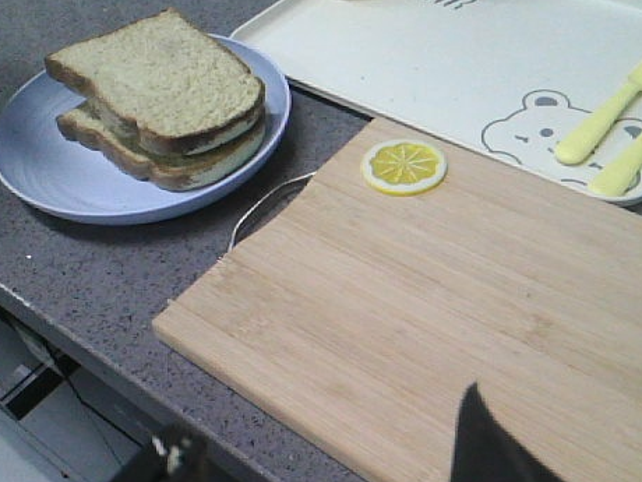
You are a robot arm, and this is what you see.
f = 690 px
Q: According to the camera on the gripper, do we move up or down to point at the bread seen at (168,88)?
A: up
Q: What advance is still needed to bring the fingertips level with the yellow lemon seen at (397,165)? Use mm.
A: 374 mm
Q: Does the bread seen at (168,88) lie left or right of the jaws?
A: left
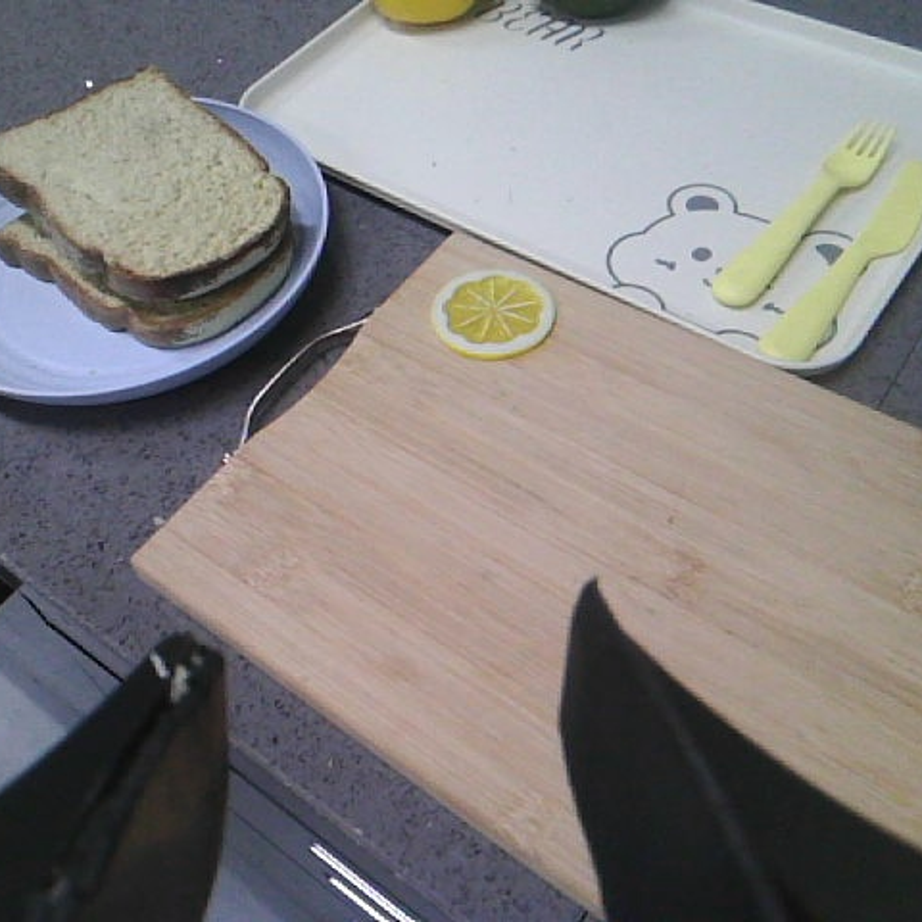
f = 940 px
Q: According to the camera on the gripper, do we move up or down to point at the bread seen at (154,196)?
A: up
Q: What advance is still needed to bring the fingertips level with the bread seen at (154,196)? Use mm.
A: 378 mm
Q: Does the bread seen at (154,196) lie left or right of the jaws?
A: left
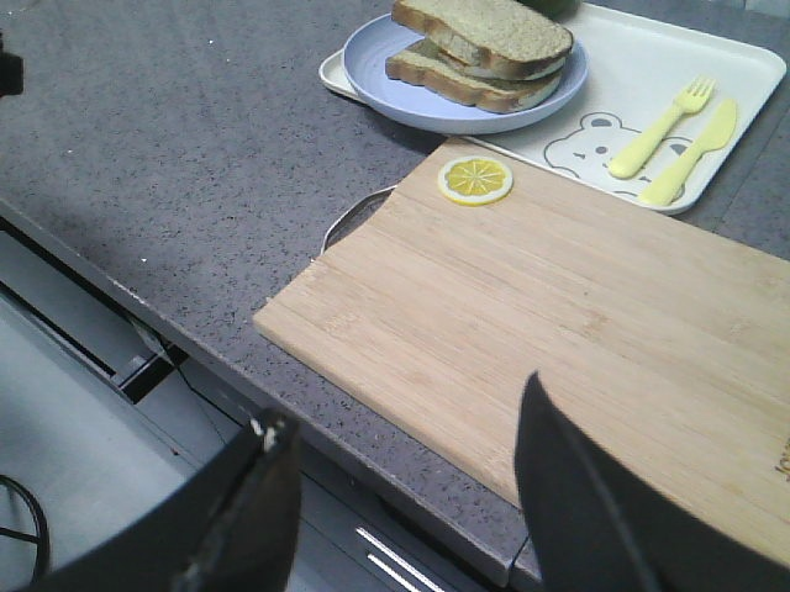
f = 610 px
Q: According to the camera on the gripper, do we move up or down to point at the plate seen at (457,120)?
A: up
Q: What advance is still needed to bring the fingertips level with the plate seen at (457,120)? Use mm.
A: 406 mm
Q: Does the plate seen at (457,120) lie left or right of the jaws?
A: right
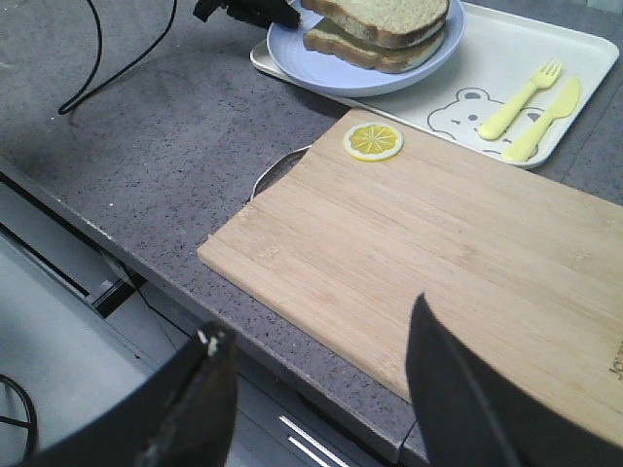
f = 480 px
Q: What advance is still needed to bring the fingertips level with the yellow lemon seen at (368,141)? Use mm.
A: 372 mm
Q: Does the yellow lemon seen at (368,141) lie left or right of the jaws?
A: right
